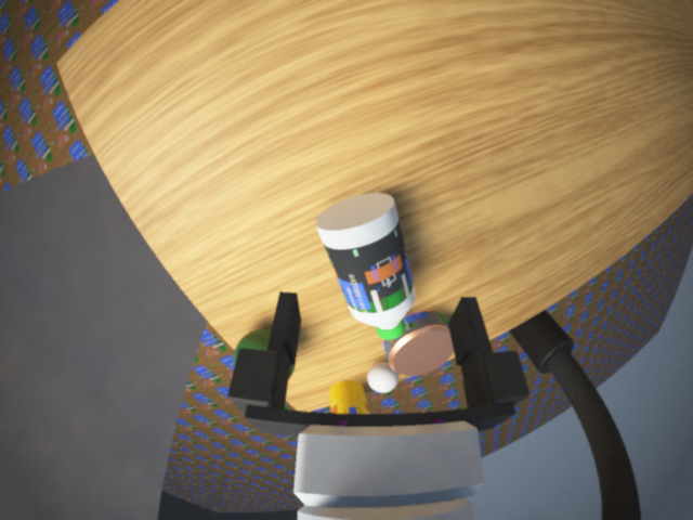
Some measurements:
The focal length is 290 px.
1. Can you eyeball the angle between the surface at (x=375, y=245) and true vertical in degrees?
81
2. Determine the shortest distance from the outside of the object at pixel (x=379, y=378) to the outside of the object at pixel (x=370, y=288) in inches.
3.0
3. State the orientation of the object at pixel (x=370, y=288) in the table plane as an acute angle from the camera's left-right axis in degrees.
72
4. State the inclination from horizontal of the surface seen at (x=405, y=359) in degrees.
0
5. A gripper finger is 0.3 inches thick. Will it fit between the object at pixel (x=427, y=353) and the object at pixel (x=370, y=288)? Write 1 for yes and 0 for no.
1
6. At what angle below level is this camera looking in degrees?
60
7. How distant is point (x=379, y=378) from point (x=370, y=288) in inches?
6.4
